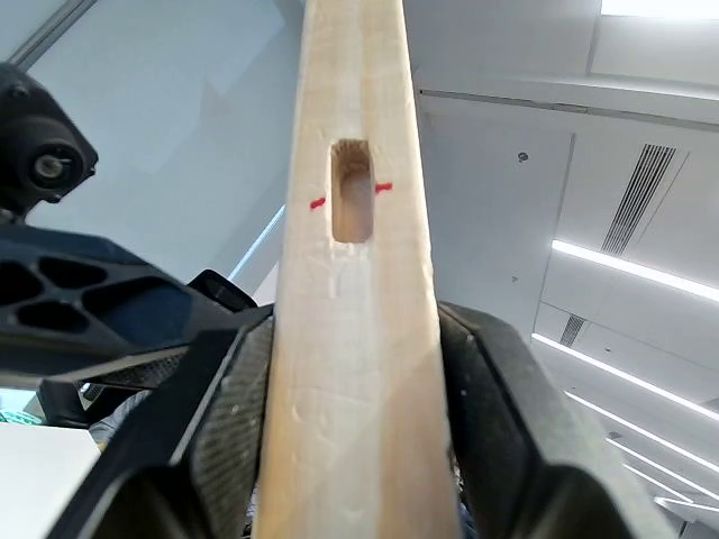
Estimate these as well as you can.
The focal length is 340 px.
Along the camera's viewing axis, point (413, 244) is 88mm out.
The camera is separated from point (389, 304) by 82mm.
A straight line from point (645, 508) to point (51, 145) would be 197mm long.
